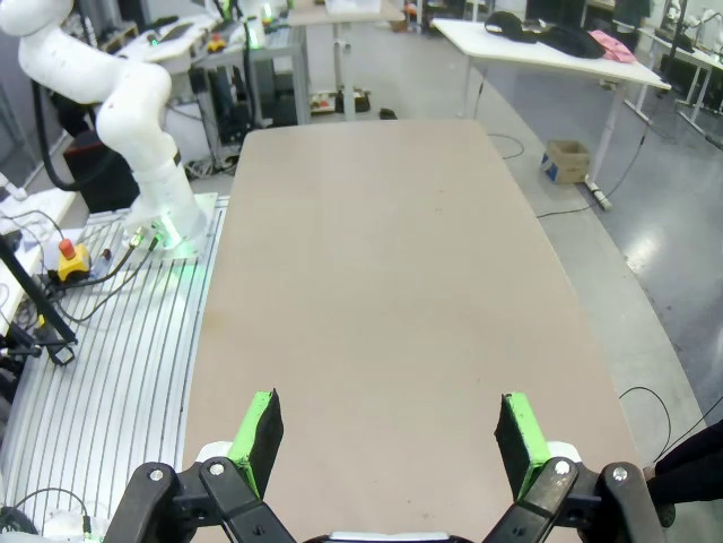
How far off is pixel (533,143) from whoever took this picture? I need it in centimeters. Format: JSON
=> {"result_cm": 274.6}
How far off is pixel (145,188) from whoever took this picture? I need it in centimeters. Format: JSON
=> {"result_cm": 81.0}
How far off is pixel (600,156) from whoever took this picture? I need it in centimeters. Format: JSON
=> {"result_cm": 209.9}
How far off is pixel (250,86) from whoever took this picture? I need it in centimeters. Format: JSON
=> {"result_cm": 213.5}
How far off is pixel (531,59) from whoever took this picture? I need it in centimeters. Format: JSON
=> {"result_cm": 147.6}
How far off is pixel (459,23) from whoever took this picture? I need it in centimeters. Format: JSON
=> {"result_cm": 184.4}
